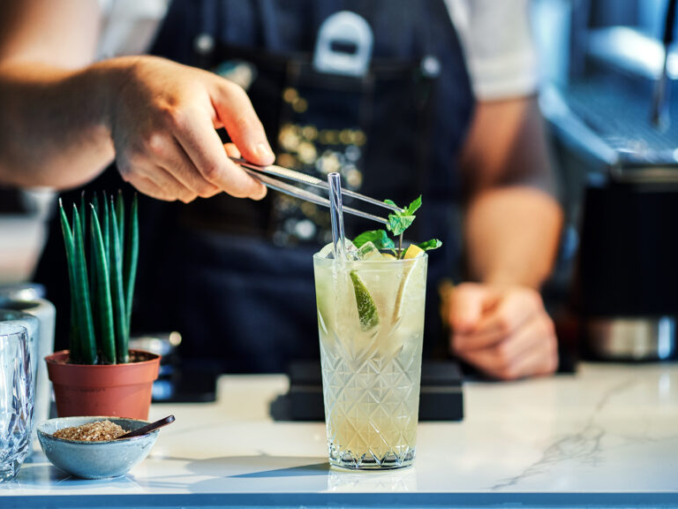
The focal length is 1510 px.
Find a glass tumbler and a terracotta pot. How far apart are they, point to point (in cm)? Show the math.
Glass tumbler: at (371, 358), depth ≈ 109.4 cm
Terracotta pot: at (103, 386), depth ≈ 114.2 cm
Difference across the image ≈ 19.9 cm
Depth difference = 114.2 - 109.4 = 4.8 cm
Straight-line distance = √(difference across the image² + depth difference²) = √(19.9² + 4.8²) = 20.5 cm
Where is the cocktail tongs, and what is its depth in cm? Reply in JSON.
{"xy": [309, 181], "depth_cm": 109.6}
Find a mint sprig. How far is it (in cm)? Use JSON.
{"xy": [395, 229], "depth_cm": 108.4}
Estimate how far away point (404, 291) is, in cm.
108.2
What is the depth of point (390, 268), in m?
1.073
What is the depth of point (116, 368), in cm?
114.3
